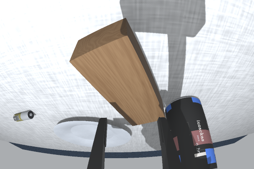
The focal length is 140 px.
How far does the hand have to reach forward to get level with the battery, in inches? 2.0 inches.
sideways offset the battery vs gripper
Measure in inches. Left: 8.3 inches.
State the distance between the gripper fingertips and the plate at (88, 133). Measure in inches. 8.9 inches.
